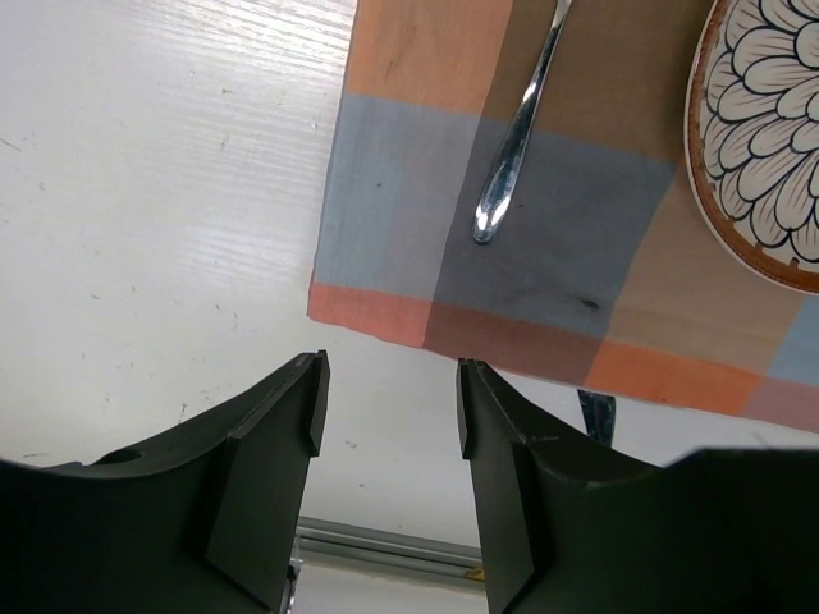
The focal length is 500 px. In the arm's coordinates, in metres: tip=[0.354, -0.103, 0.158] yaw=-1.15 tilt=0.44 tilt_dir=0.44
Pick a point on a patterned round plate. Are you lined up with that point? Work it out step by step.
Patterned round plate: at (751, 111)
Going straight down, the gripper lands at: (401, 234)
Error right in the picture ≈ 0.166 m
Error up in the picture ≈ 0.066 m
Picture right, in the arm's axes = (cos(yaw), sin(yaw)) = (cos(-1.15), sin(-1.15)) = (0.408, -0.913)
Picture up, in the arm's axes = (-sin(yaw), cos(yaw)) = (0.913, 0.408)
Move = error right × picture right + error up × picture up = 0.166 × (0.408, -0.913) + 0.066 × (0.913, 0.408) = (0.128, -0.125) m
Target = tip + move = (0.354, -0.103) + (0.128, -0.125) = (0.482, -0.228) m
Distance to move = √(0.128² + (-0.125)²) = 0.179 m
Lined up (within 0.02 m)? 0.179 ≥ 0.02, so no
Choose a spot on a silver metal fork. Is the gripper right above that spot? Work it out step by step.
Silver metal fork: at (493, 205)
Going straight down, the gripper lands at: (401, 234)
Error right in the picture ≈ 0.049 m
Error up in the picture ≈ 0.016 m
Picture right, in the arm's axes = (cos(yaw), sin(yaw)) = (cos(-1.15), sin(-1.15)) = (0.408, -0.913)
Picture up, in the arm's axes = (-sin(yaw), cos(yaw)) = (0.913, 0.408)
Move = error right × picture right + error up × picture up = 0.049 × (0.408, -0.913) + 0.016 × (0.913, 0.408) = (0.035, -0.038) m
Target = tip + move = (0.354, -0.103) + (0.035, -0.038) = (0.389, -0.141) m
Distance to move = √(0.035² + (-0.038)²) = 0.052 m
Lined up (within 0.02 m)? 0.052 ≥ 0.02, so no
